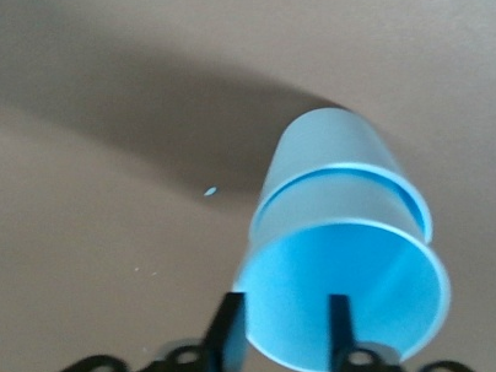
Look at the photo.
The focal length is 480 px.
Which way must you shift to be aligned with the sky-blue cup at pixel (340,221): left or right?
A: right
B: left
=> A
